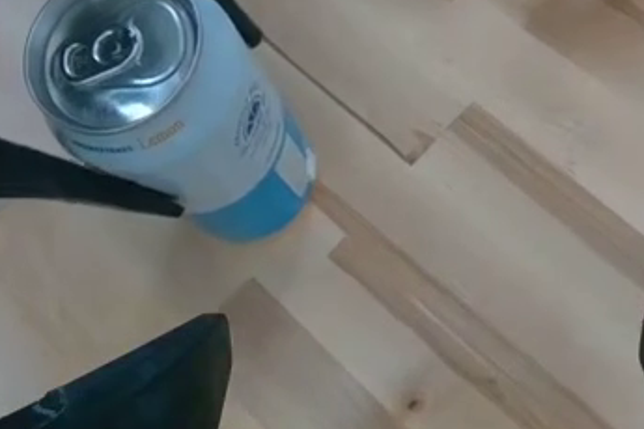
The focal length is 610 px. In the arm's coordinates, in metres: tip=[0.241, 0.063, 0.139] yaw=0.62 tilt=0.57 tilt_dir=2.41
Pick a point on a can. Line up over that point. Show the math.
Can: at (165, 96)
Going straight down, the gripper lands at: (469, 356)
Error right in the image: about -0.086 m
Error up in the image: about 0.075 m
Image right, in the arm's axes = (cos(yaw), sin(yaw)) = (cos(0.62), sin(0.62)) = (0.814, 0.581)
Image up, in the arm's axes = (-sin(yaw), cos(yaw)) = (-0.581, 0.814)
Move = error right * image right + error up * image up = -0.086 * (0.814, 0.581) + 0.075 * (-0.581, 0.814) = (-0.114, 0.011) m
Target = tip + move = (0.241, 0.063) + (-0.114, 0.011) = (0.127, 0.074) m
Length of the move = sqrt((-0.114)^2 + 0.011^2) = 0.115 m
Lined up before the move (within 0.02 m)? 0.115 >= 0.02, so no
